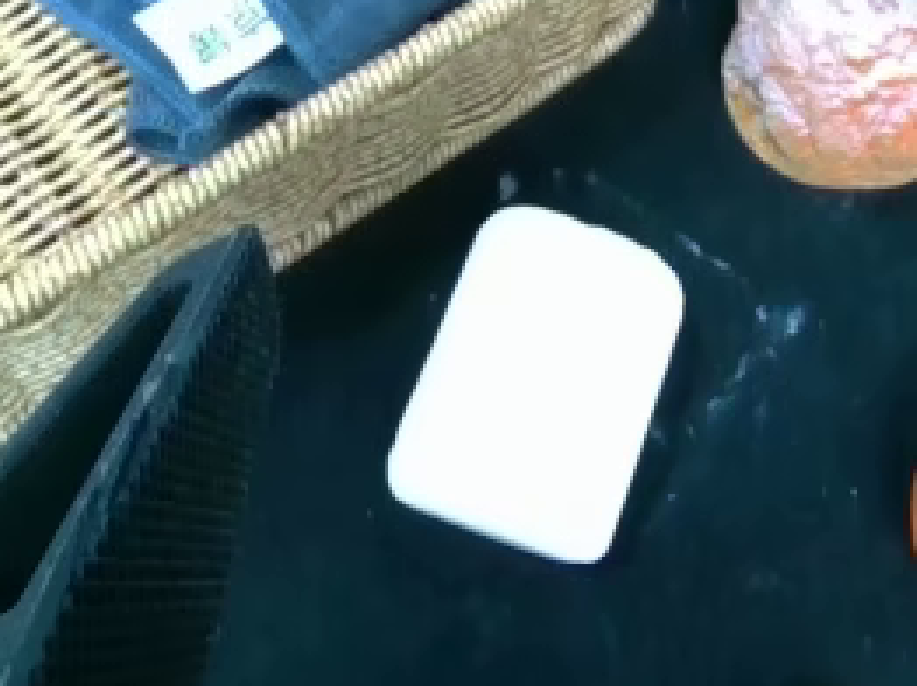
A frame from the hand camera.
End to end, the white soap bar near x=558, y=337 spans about 8.4 cm.
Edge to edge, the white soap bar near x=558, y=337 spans 5.8 cm.
